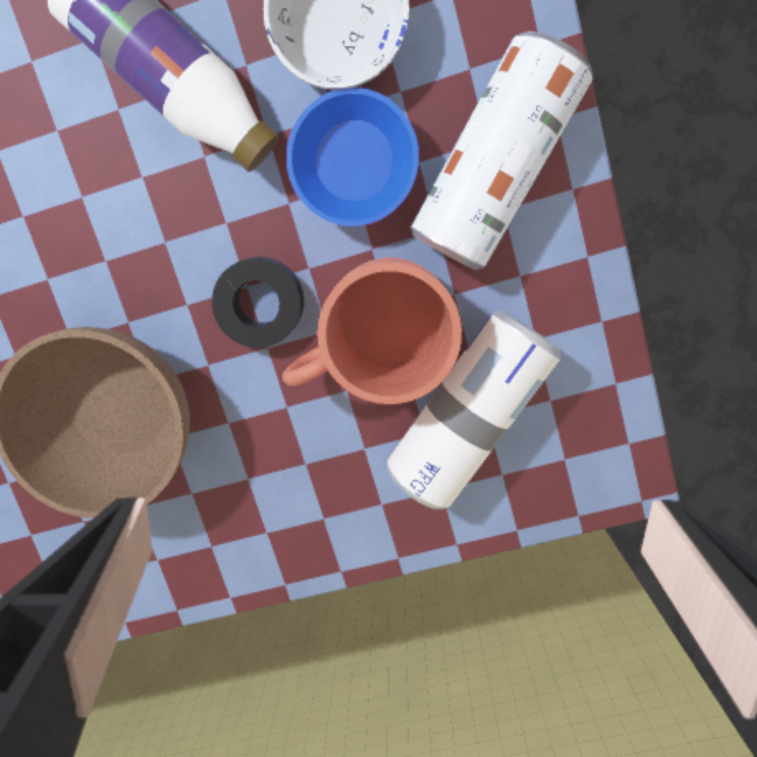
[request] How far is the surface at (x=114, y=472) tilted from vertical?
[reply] 39 deg
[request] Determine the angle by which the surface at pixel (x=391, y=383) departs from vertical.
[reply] 1 deg
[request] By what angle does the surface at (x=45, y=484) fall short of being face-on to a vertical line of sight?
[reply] 84 deg
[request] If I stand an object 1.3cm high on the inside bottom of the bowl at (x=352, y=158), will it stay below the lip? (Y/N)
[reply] Y
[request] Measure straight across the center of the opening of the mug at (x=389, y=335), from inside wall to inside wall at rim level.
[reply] 7.4cm
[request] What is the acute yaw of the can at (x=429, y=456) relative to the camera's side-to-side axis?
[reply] 57 deg
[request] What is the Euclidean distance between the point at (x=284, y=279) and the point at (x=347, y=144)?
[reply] 9.7cm
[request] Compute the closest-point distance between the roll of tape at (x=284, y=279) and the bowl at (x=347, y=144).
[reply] 4.4cm
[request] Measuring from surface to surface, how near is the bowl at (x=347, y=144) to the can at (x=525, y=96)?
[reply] 1.2cm
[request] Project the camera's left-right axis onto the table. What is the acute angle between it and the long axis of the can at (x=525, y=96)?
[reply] 62 deg
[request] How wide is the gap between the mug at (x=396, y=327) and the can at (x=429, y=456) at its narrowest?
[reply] 1.3cm
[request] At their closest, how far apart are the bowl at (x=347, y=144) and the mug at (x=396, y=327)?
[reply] 2.3cm
